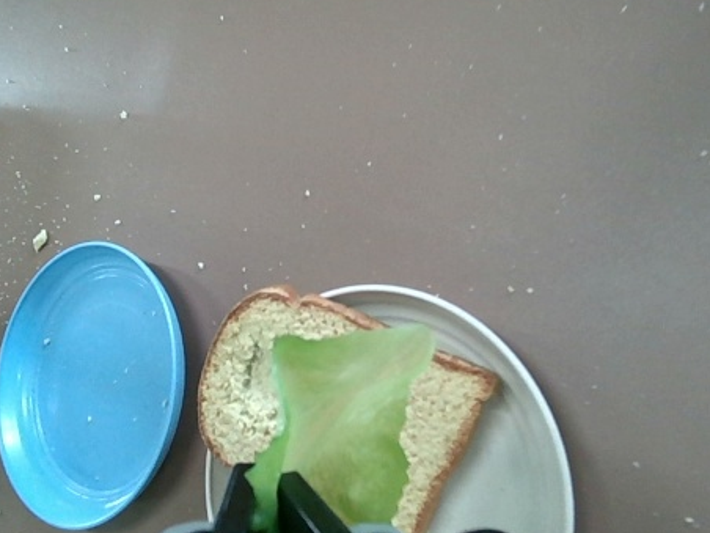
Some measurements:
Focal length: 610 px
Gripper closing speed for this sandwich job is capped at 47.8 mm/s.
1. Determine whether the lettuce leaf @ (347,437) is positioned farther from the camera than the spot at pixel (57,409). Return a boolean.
False
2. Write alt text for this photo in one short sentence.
A robot gripper at a lettuce leaf on a slice of bread on a pale plate, with a blue plate beside it on a crumb-strewn table.
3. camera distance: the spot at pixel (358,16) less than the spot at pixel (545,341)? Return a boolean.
False
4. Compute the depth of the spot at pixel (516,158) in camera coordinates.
31.9 centimeters.
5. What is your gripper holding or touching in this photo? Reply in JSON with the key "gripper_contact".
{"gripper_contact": "green lettuce leaf"}
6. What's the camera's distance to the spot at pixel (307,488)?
14.2 centimeters from the camera.
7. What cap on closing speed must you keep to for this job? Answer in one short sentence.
The closing speed is capped at 47.8 mm/s.
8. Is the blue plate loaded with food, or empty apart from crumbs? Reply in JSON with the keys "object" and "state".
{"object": "blue plate", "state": "empty apart from crumbs"}
